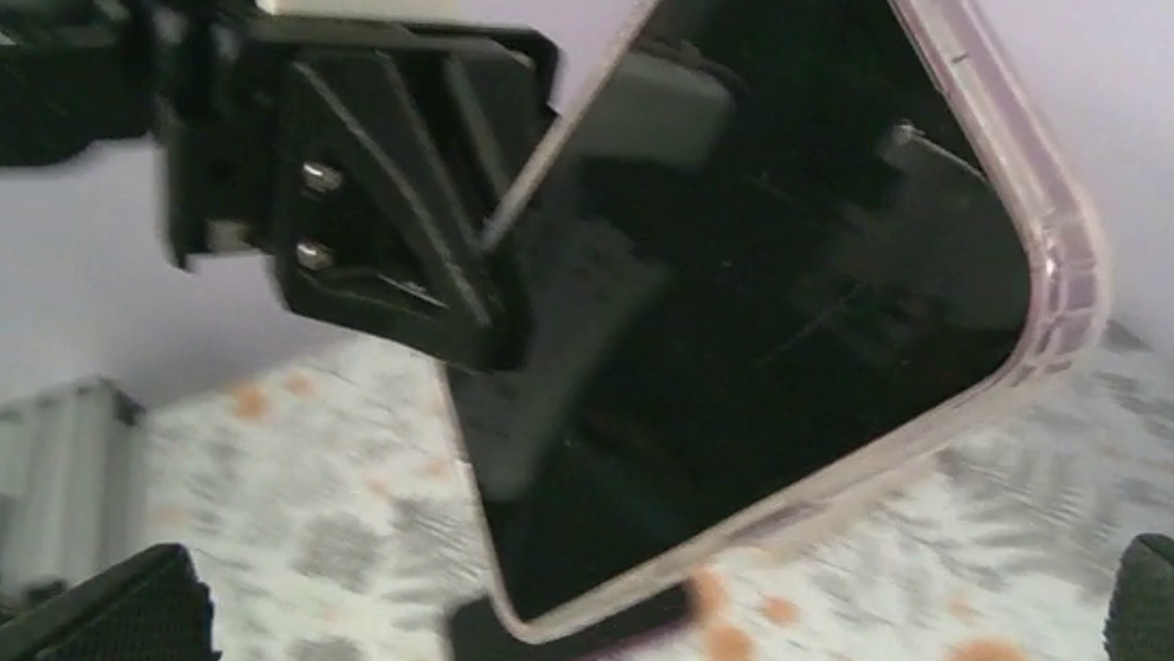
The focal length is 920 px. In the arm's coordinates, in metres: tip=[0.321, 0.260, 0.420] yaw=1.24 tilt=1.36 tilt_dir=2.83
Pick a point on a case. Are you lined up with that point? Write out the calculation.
Case: at (1039, 188)
Spot straight below the gripper: below the image
Gap right in the image ≈ 0.038 m
Gap up in the image ≈ 0.021 m
Image right, in the arm's axes = (cos(yaw), sin(yaw)) = (cos(1.24), sin(1.24)) = (0.325, 0.946)
Image up, in the arm's axes = (-sin(yaw), cos(yaw)) = (-0.946, 0.325)
Move = gap right × image right + gap up × image up = 0.038 × (0.325, 0.946) + 0.021 × (-0.946, 0.325) = (-0.008, 0.043) m
Target = tip + move = (0.321, 0.260) + (-0.008, 0.043) = (0.313, 0.303) m
Distance to move = √((-0.008)² + 0.043²) = 0.044 m
Lined up (within 0.02 m)? 0.044 ≥ 0.02, so no
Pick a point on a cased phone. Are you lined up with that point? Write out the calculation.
Cased phone: at (795, 224)
Spot straight below the gripper: below the image
Gap right in the image ≈ 0.016 m
Gap up in the image ≈ 0.038 m
Image right, in the arm's axes = (cos(yaw), sin(yaw)) = (cos(1.24), sin(1.24)) = (0.325, 0.946)
Image up, in the arm's axes = (-sin(yaw), cos(yaw)) = (-0.946, 0.325)
Move = gap right × image right + gap up × image up = 0.016 × (0.325, 0.946) + 0.038 × (-0.946, 0.325) = (-0.031, 0.027) m
Target = tip + move = (0.321, 0.260) + (-0.031, 0.027) = (0.290, 0.287) m
Distance to move = √((-0.031)² + 0.027²) = 0.041 m
Lined up (within 0.02 m)? 0.041 ≥ 0.02, so no
